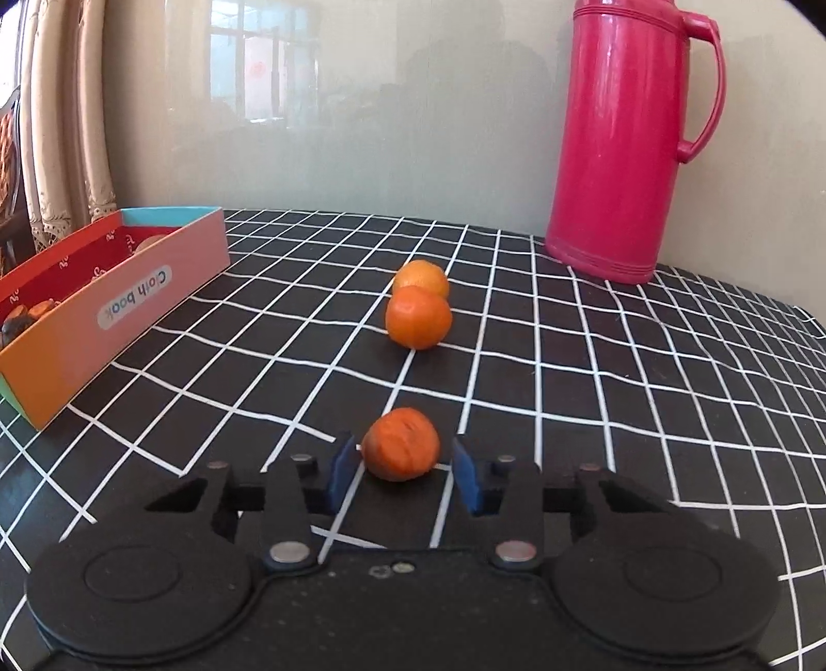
The width across the wrinkled orange fruit works out to 32 mm.
In this image, the depth of the open cardboard box is roughly 212 mm.
In the comparison between the black checked bench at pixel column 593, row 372 and the pink thermos flask, the closer to the camera is the black checked bench.
The vector from the pink thermos flask at pixel column 624, row 140 to the open cardboard box at pixel column 128, row 305 has a length of 426 mm.
